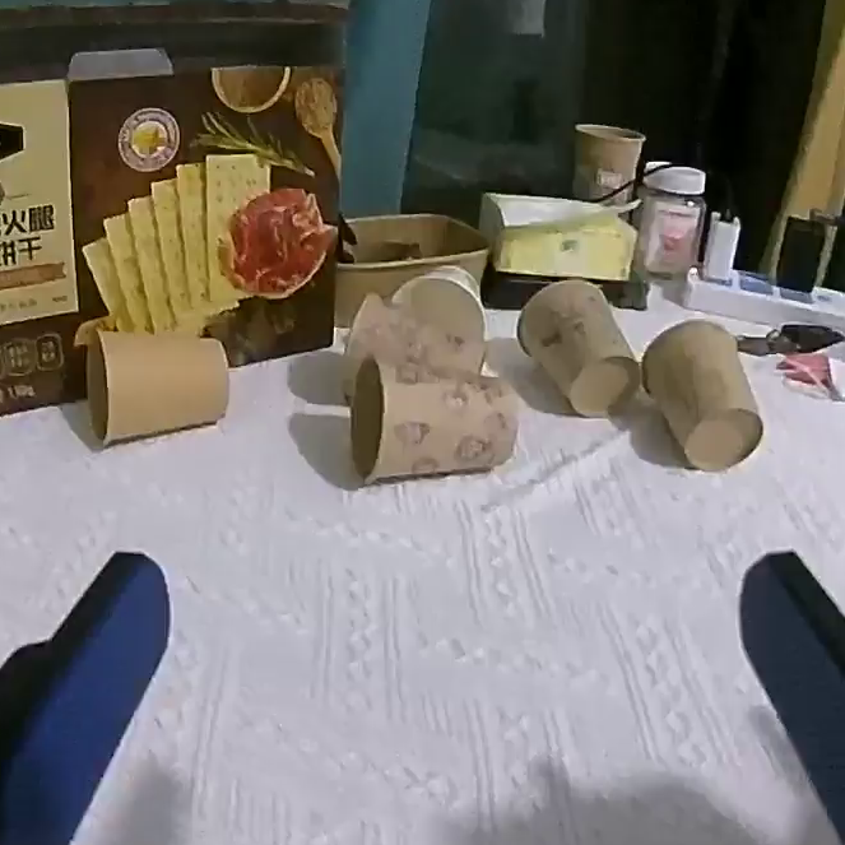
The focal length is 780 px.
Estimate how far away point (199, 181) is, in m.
0.489
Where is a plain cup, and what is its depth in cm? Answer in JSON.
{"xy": [697, 380], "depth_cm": 48.7}
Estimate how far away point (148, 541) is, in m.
0.377
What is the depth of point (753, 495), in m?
0.467
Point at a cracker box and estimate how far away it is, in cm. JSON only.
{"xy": [66, 173], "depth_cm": 43.1}
